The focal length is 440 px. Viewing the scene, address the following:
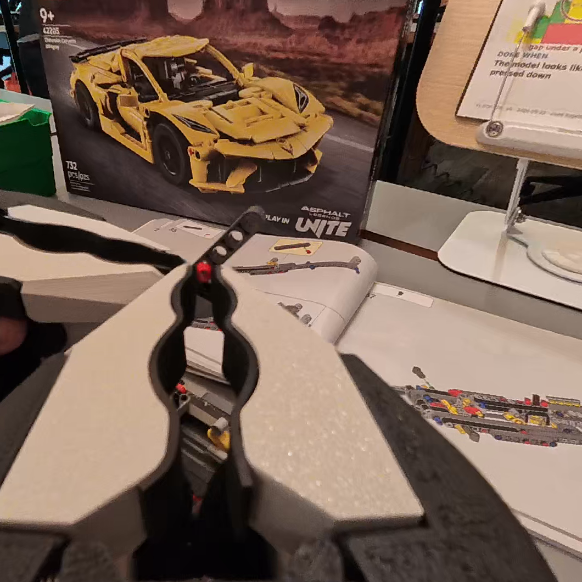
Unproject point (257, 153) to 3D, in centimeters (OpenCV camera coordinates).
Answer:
(-4.0, -13.9, 46.2)

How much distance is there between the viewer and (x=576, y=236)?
0.55 meters

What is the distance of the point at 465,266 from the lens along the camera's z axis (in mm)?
481

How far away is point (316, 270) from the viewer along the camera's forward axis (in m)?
0.41

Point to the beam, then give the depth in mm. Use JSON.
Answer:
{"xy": [233, 235], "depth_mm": 153}

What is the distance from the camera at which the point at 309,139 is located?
1.449 ft

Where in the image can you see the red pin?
(201, 272)

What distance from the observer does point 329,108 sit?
0.42 m

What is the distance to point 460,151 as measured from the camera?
9.782 ft

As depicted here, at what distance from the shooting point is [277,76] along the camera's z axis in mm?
421

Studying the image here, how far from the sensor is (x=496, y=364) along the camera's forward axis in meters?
0.36

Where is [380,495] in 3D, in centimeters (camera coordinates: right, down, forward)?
(1.3, 3.1, 6.9)

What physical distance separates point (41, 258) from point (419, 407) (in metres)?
0.26
